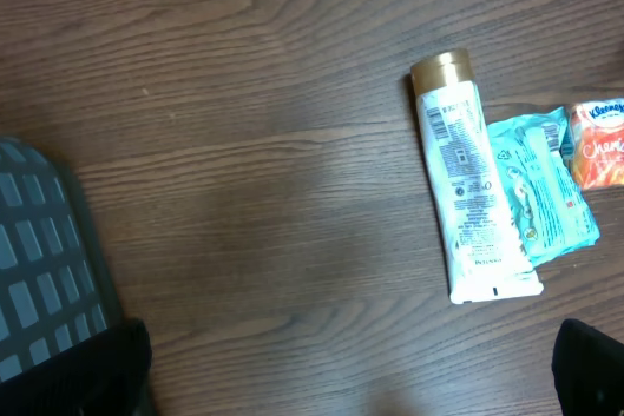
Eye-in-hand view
Query: How much farther forward along the tool axis is the teal packet located at (553,217) than the fingertips (cm)? Reply in plain English.
Result: Approx. 21 cm.
Query: Along the line the hand is pointing, how far ahead of the fingertips does the orange sachet located at (600,164) lie (cm)? Reply in plain English.
Result: Approx. 23 cm.
Query: can u tell if the teal packet located at (553,217) is left or right of gripper
Reply in plain English.
Result: The teal packet located at (553,217)? right.
Query: To get my fingers lined up with the orange sachet located at (600,164), which way and how far do I move sideways (cm)? Reply in plain English.
Result: Roughly 21 cm to the right.
Query: Where does the gold cap located at (441,70) sit laterally compared with the fingertips (cm)? Reply in plain English.
Result: Something like 7 cm to the right.
